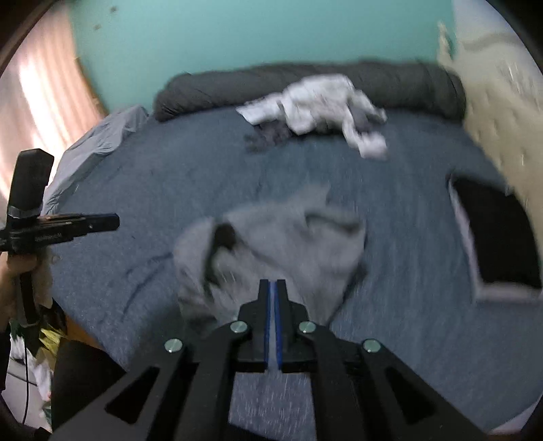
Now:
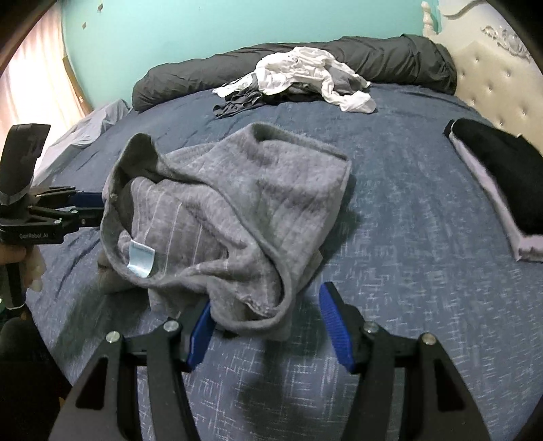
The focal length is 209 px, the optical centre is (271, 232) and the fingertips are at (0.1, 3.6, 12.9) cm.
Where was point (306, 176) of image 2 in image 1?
[339, 253]
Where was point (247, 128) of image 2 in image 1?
[301, 214]
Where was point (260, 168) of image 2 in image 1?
[309, 246]
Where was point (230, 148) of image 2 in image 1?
[289, 230]
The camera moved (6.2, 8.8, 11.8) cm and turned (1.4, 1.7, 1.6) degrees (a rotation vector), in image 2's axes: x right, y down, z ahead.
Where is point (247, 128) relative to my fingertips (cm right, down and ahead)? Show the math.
Match in image 1: (301, 214)
Lens distortion: too large to triangulate
Estimated depth ~ 20.2 cm
Right of the camera ~ -2.6 cm
Down from the camera ~ -11.2 cm
From the fingertips = (right, down, depth) - fingertips = (-2.6, -11.2, 20.2) - (0.1, 3.6, 12.9) = (-2.7, -14.8, 7.3) cm
Would the fingertips close on that exact spot? no
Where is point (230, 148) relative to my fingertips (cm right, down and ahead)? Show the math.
Match in image 1: (289, 230)
Lens distortion: small
With the camera's turn undone = (289, 230) rotated by (-1.4, -1.7, -1.6) degrees = (283, 235)
Shift in y = 235 - 148 = 87 px
Pixels from centre = 235 - 232 = 3 px
Depth = (focal length * move down - pixels from centre * move ahead) / shift = (209 * 8.8 - 3 * 11.8) / 87 = (1839.2 - 35.4) / 87 = 1803.8 / 87 = 20.7 cm
Right of the camera ~ -4.3 cm
Down from the camera ~ -8.9 cm
From the fingertips = (right, down, depth) - fingertips = (-4.3, -8.9, 20.7) - (0.1, 3.6, 12.9) = (-4.4, -12.5, 7.8) cm
Would the fingertips close on that exact spot? no
